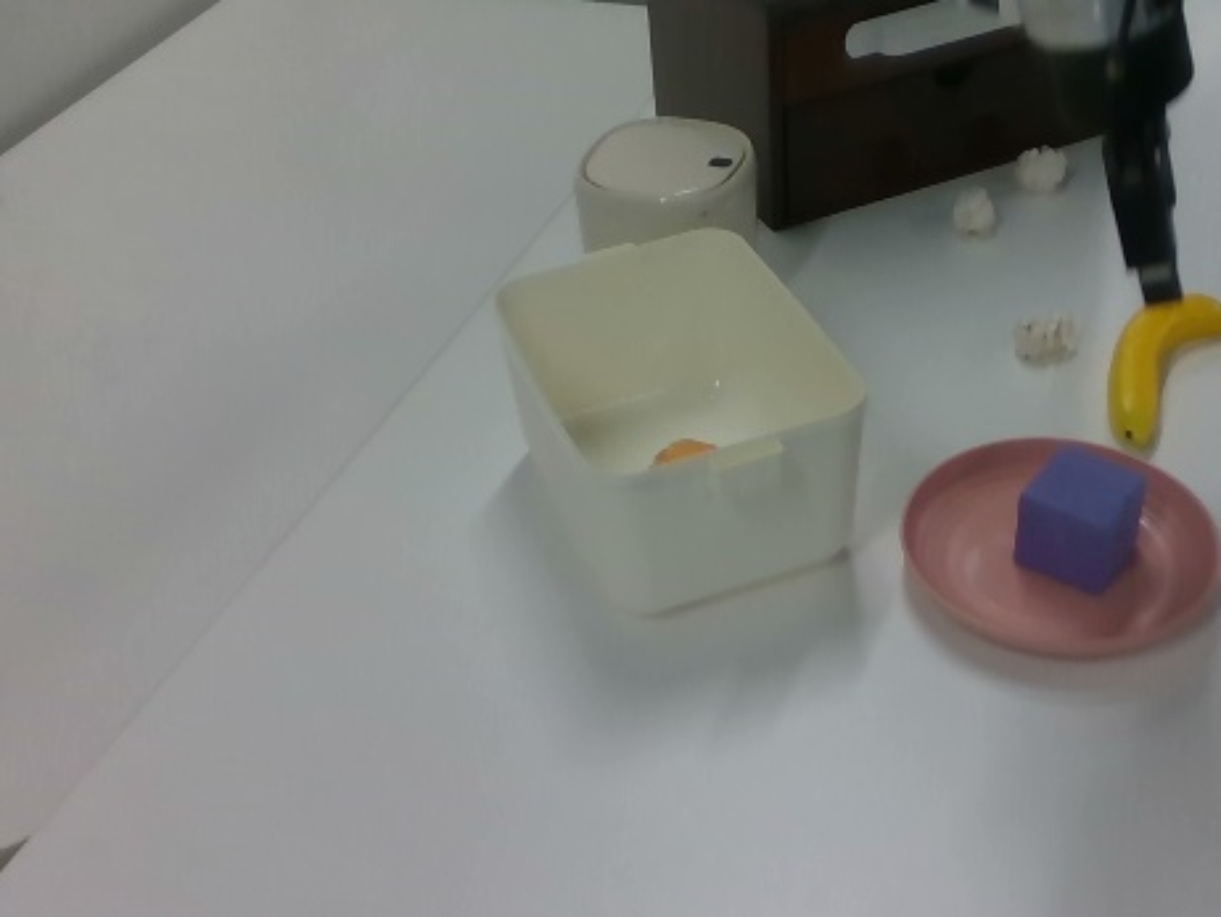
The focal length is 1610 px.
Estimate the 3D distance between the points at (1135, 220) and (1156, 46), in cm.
9.1
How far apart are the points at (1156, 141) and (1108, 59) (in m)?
0.059
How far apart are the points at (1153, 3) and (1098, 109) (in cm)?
6.6
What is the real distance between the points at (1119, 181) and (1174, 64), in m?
0.067
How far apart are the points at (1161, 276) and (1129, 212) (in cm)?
5.4
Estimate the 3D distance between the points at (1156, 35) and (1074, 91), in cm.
5.0
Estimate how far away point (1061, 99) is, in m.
0.875
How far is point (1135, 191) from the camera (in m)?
0.851
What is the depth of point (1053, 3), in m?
0.821
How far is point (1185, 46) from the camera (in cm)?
85.8
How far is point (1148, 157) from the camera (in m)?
0.868
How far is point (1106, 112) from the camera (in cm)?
85.9
